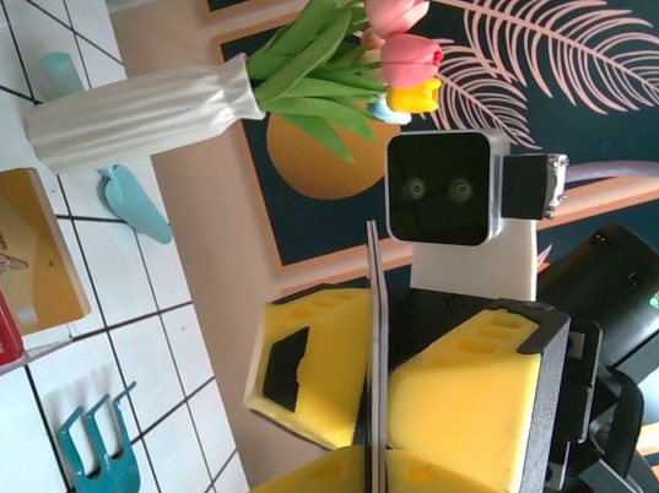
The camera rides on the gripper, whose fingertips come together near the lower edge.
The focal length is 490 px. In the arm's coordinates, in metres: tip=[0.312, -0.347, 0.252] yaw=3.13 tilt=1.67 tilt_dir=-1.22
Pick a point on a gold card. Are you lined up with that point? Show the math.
Gold card: pixel (23, 252)
Spot straight below the gripper: left of the picture
Error right in the picture ≈ -0.094 m (measured parallel to the ground, though from here the point appears right of the landing spot)
Error up in the picture ≈ 0.166 m
Picture right, in the arm's axes = (cos(yaw), sin(yaw)) = (cos(3.13), sin(3.13)) = (-1.000, 0.012)
Picture up, in the arm's axes = (-sin(yaw), cos(yaw)) = (-0.012, -1.000)
Move = error right · picture right + error up · picture up = -0.094 · (-1.000, 0.012) + 0.166 · (-0.012, -1.000) = (0.092, -0.167) m
New position = tip + move = (0.312, -0.347) + (0.092, -0.167) = (0.404, -0.514) m
Distance to move = √(0.092² + (-0.167)²) = 0.191 m
Lined up (within 0.02 m)? 0.191 ≥ 0.02, so no
